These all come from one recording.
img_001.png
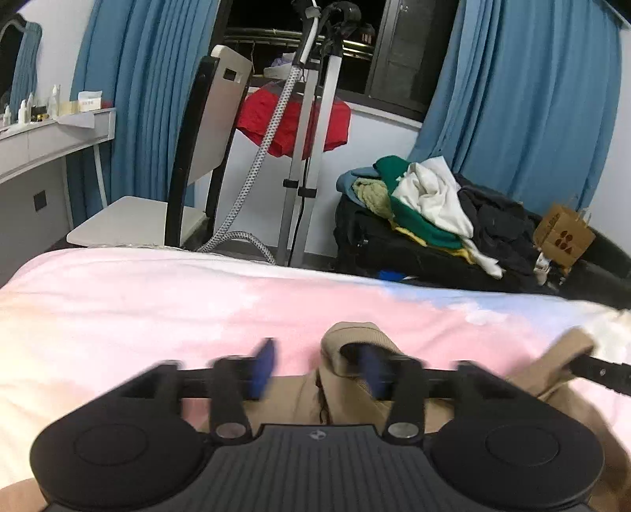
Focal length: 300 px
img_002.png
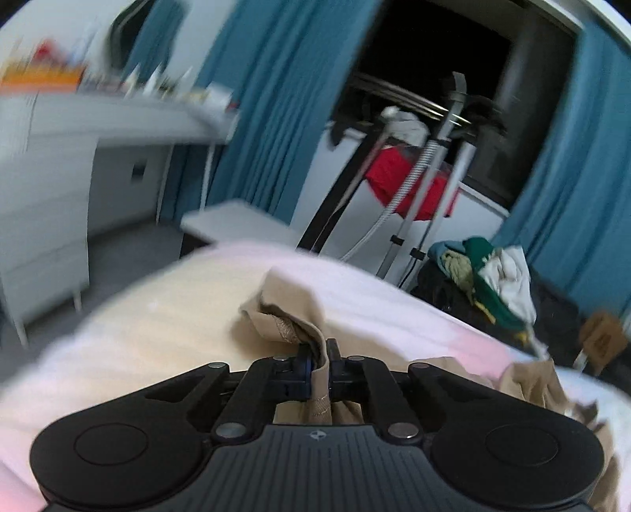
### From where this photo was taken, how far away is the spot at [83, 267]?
80 cm

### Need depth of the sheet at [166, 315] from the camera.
21 cm

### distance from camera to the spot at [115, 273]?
114 cm

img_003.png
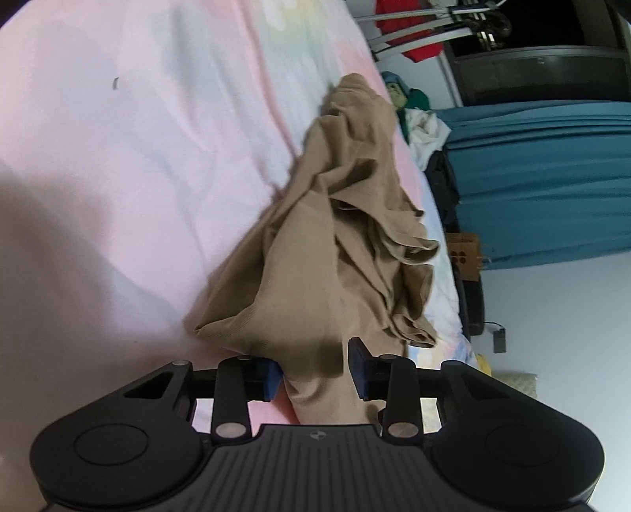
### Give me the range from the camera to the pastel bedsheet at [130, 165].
11 cm

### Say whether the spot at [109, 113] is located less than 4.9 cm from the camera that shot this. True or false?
False

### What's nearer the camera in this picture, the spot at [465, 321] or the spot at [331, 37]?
The spot at [331, 37]

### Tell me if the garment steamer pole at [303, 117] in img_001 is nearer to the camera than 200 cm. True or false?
True

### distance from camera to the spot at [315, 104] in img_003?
27 cm

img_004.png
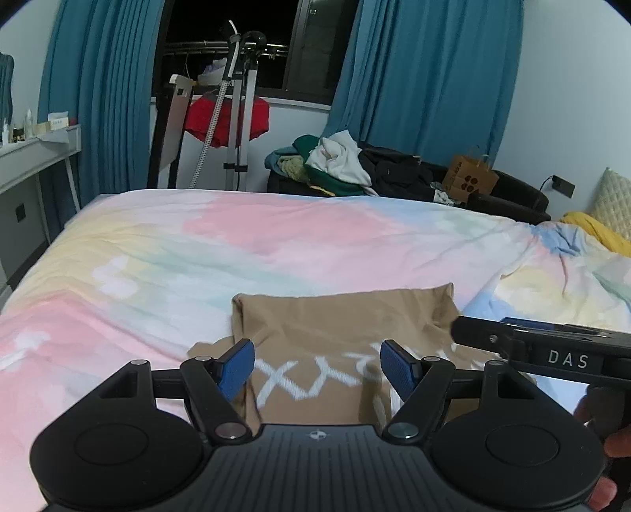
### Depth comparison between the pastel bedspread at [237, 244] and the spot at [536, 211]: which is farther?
The spot at [536, 211]

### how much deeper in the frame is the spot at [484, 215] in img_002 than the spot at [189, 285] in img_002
109 cm

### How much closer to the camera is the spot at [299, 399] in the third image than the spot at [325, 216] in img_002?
61 cm

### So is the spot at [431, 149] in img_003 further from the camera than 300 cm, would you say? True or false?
False

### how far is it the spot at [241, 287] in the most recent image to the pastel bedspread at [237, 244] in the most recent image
10 cm

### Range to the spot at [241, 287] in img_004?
35 cm

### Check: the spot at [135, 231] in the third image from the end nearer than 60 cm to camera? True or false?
False

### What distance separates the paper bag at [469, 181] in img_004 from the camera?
161 cm

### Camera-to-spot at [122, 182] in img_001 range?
124 cm

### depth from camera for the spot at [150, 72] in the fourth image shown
118 cm

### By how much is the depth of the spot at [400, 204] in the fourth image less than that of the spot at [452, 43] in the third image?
55 cm

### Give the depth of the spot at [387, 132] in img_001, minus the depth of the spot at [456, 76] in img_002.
47 cm

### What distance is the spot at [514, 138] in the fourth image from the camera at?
159 cm

